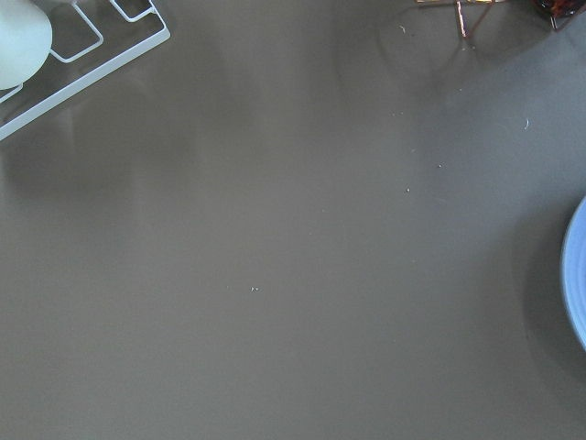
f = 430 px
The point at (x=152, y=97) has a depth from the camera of 40.9 cm.
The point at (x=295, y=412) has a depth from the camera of 36.4 cm.
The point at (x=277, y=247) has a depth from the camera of 38.5 cm.
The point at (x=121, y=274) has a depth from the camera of 38.5 cm.
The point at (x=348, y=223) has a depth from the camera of 38.7 cm.
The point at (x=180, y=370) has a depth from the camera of 37.1 cm.
